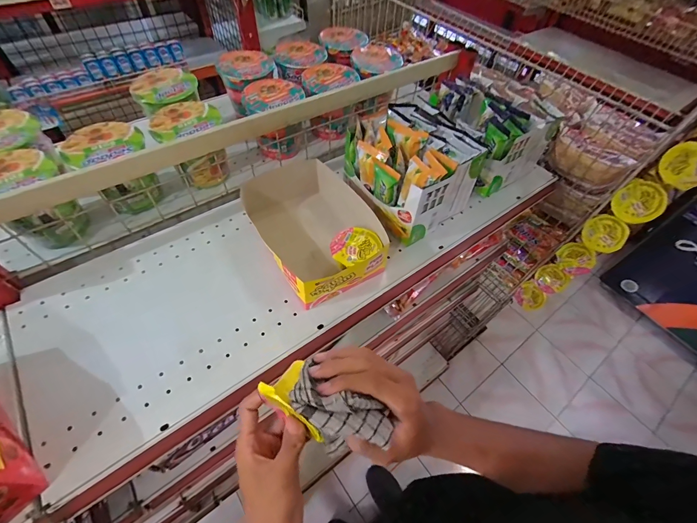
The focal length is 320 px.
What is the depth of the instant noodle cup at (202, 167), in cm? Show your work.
Endpoints: (196, 100), (197, 189)
Physical size ≈ 15.5 cm
Size in the image = sqrt((197 - 196)^2 + (189 - 100)^2) = 89 px
Distance = focal length * physical size / size in the image = 320 * 15.5 / 89 = 55.7 cm
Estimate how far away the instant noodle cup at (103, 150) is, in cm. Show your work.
Endpoints: (98, 123), (129, 215)
Physical size ≈ 15.6 cm
Size in the image = sqrt((129 - 98)^2 + (215 - 123)^2) = 97 px
Distance = focal length * physical size / size in the image = 320 * 15.6 / 97 = 51.5 cm
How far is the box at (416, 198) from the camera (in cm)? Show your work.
Endpoints: (358, 121), (444, 220)
Physical size ≈ 21.8 cm
Size in the image = sqrt((444 - 358)^2 + (220 - 121)^2) = 131 px
Distance = focal length * physical size / size in the image = 320 * 21.8 / 131 = 53.3 cm
